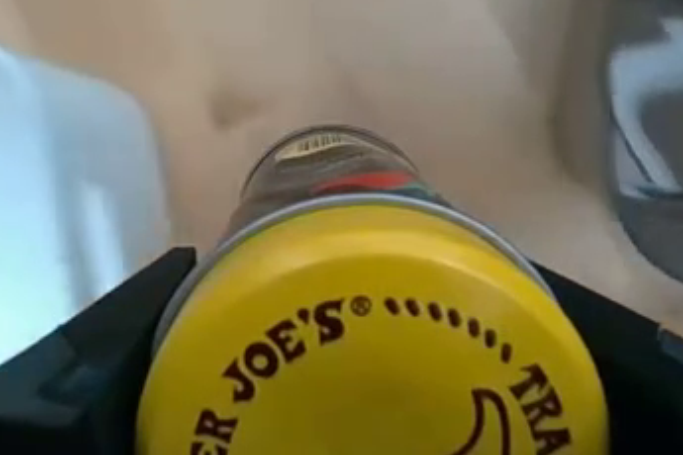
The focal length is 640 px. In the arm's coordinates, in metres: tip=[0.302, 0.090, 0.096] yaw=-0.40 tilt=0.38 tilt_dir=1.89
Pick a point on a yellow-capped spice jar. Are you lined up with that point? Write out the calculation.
Yellow-capped spice jar: at (371, 374)
Where the gripper would land: (337, 276)
Gap right in the image ≈ 0.010 m
Gap up in the image ≈ 0.000 m
Image right, in the arm's axes = (cos(yaw), sin(yaw)) = (cos(-0.40), sin(-0.40)) = (0.921, -0.389)
Image up, in the arm's axes = (-sin(yaw), cos(yaw)) = (0.389, 0.921)
Move = gap right × image right + gap up × image up = 0.010 × (0.921, -0.389) + 0.000 × (0.389, 0.921) = (0.009, -0.004) m
Goal = tip + move = (0.302, 0.090) + (0.009, -0.004) = (0.311, 0.086) m
Distance to move = √(0.009² + (-0.004)²) = 0.010 m
Lined up (within 0.02 m)? 0.010 < 0.02, so yes
